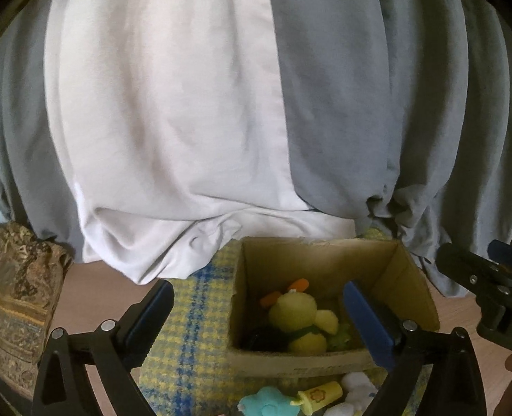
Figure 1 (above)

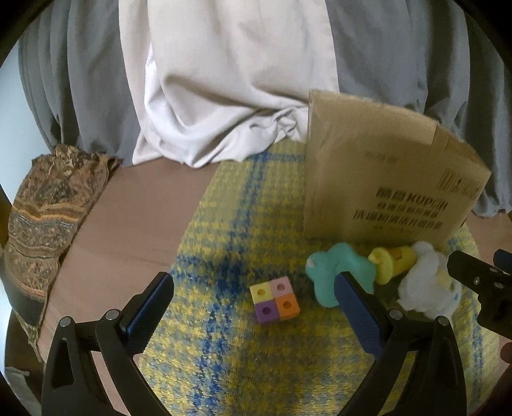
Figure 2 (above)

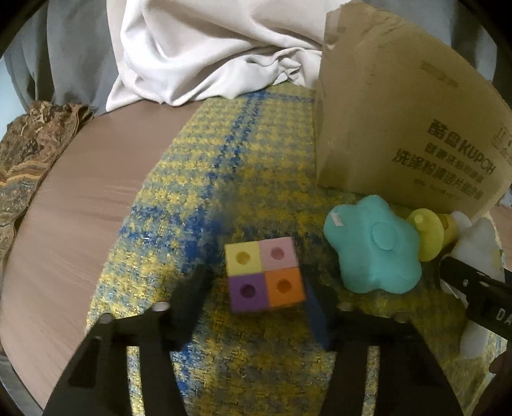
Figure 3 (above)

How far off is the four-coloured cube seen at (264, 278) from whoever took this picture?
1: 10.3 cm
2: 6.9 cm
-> 1
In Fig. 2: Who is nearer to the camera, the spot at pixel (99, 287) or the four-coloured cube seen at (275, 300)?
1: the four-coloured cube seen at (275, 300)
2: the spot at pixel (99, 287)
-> 1
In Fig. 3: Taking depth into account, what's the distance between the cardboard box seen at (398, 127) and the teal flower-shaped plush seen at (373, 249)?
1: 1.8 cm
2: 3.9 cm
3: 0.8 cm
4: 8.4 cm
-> 4
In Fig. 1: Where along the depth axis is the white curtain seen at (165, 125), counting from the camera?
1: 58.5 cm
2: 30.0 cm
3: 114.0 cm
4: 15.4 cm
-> 2
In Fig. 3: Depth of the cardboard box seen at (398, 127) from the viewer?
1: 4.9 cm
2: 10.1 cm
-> 2
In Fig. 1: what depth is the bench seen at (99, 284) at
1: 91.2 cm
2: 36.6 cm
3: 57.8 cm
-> 2
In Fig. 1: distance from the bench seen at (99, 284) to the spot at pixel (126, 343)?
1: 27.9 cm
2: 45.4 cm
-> 2
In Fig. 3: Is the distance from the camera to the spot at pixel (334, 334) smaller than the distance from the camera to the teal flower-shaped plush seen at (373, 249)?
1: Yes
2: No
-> 1
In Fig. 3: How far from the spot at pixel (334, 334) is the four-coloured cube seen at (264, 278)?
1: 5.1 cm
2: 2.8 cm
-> 1
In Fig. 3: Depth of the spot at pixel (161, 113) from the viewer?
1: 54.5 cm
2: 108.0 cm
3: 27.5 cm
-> 3
